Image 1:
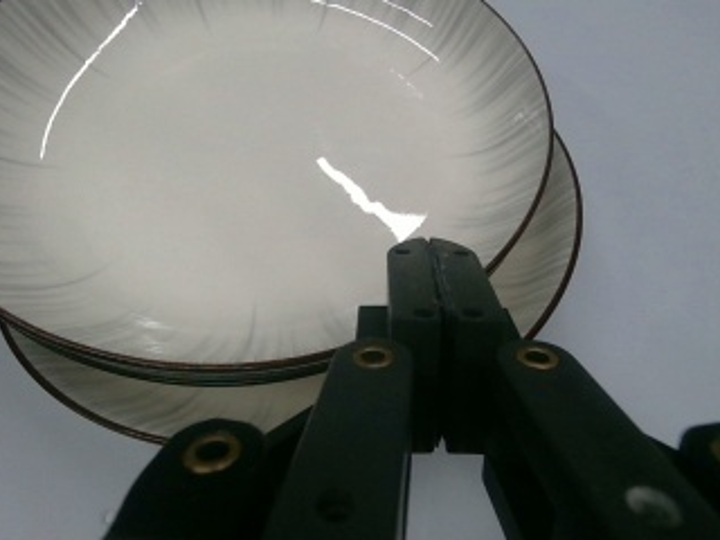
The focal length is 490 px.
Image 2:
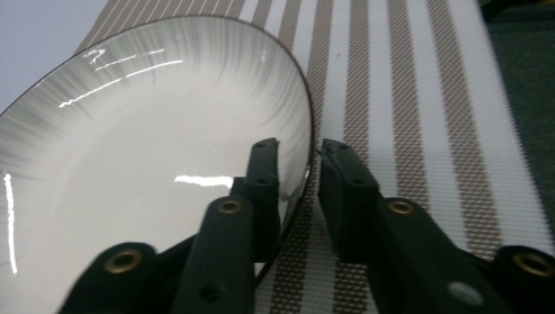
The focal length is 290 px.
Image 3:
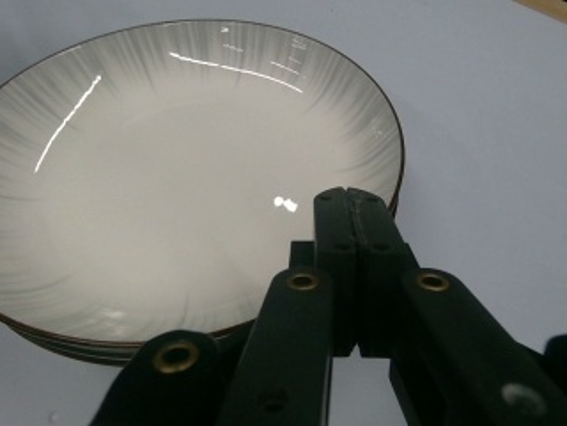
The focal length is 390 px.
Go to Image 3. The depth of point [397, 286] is 2.8 in.
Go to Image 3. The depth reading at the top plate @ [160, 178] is 7.9 in.
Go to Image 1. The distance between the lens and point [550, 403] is 2.4 in.
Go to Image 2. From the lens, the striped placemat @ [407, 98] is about 5.4 in away.
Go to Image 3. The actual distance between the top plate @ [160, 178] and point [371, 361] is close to 5.3 in.
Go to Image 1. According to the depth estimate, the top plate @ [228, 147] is 7.5 in from the camera.
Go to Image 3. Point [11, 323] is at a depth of 5.0 in.
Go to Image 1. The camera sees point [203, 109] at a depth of 7.8 in.
